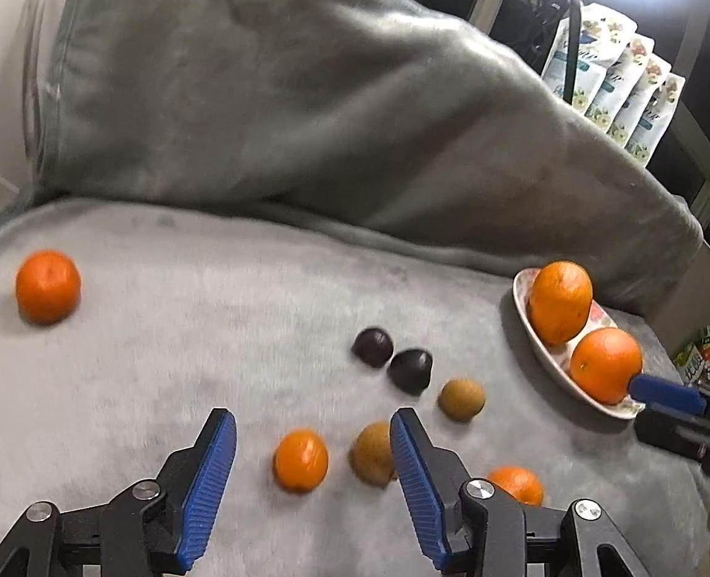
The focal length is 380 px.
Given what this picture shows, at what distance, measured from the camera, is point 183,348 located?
0.187 metres

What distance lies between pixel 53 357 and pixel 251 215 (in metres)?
0.192

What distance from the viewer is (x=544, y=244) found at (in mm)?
387

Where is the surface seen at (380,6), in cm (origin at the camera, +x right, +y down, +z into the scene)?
(2.4, -20.3, 21.6)

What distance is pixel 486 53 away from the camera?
25.7 cm

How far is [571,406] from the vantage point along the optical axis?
266 mm

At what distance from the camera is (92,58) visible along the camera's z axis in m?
0.181

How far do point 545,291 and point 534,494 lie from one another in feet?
0.591

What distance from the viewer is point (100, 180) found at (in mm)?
235

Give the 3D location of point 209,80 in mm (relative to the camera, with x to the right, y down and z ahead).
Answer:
(-98, -150, 225)

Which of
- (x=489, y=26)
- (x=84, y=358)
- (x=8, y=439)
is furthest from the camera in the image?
(x=489, y=26)

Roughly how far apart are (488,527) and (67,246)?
27.8 centimetres

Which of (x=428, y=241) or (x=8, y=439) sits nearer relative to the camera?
(x=8, y=439)

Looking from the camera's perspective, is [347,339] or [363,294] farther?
[363,294]

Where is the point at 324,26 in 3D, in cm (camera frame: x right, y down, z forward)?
(-1.5, -17.5, 20.7)

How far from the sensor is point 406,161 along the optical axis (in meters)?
0.301

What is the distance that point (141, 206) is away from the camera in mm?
262

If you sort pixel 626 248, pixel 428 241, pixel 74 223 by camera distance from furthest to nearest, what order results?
pixel 626 248, pixel 428 241, pixel 74 223

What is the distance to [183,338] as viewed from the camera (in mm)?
191

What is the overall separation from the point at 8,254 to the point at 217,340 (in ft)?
0.550

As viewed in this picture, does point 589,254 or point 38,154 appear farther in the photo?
point 589,254

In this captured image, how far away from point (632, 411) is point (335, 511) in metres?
0.273

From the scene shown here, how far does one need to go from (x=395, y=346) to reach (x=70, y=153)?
26.7 centimetres
